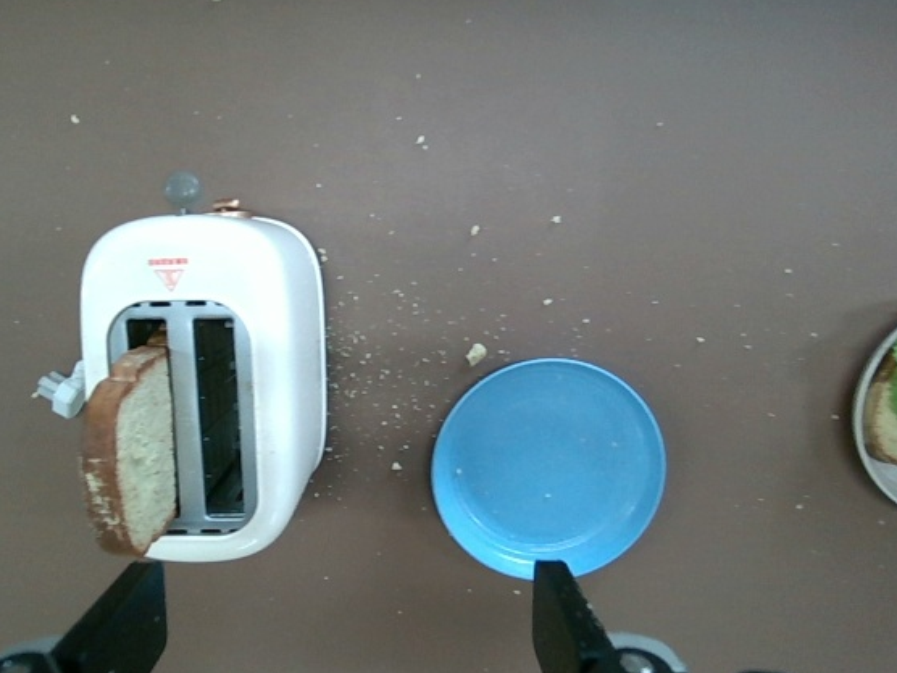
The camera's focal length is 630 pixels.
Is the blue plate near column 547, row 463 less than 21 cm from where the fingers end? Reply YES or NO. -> NO
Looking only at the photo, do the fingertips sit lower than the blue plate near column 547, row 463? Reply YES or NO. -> YES
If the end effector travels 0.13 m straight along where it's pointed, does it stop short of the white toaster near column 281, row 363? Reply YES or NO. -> YES
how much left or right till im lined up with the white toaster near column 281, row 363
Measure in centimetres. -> 5.7 cm left
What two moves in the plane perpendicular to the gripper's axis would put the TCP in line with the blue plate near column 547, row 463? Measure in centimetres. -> 14.7 cm right and 8.2 cm down
